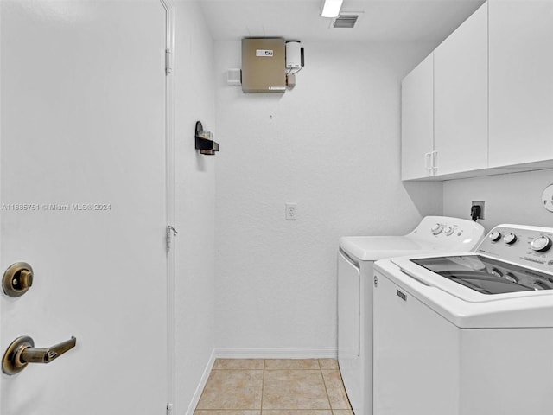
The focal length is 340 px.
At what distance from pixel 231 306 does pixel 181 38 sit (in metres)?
1.88

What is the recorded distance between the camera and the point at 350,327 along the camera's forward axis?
6.92 ft

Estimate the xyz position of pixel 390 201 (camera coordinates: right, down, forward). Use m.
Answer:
(0.89, -0.04, 2.63)

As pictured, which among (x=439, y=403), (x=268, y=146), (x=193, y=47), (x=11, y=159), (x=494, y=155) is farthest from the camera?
(x=268, y=146)

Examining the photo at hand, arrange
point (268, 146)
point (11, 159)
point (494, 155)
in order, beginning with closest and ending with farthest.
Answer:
1. point (11, 159)
2. point (494, 155)
3. point (268, 146)

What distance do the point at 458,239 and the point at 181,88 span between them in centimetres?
177

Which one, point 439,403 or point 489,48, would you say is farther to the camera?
point 489,48

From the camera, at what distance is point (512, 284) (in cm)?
114

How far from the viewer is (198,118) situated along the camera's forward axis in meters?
2.11

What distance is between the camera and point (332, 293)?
2.64 meters

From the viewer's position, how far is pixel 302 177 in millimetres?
2627

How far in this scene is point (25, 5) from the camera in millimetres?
700

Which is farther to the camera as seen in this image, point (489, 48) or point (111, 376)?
point (489, 48)

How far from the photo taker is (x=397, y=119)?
262cm

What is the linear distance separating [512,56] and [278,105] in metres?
1.56

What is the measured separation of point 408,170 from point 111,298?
213 cm

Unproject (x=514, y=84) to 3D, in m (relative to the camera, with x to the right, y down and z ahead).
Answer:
(0.97, -0.50, 1.39)

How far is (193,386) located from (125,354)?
1001 millimetres

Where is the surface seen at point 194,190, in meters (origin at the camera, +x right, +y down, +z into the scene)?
(-0.48, -0.10, 2.02)

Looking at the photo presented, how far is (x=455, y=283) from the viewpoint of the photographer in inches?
45.3

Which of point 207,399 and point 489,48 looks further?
point 207,399

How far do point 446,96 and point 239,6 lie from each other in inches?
53.8

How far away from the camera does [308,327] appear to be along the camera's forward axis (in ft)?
8.71
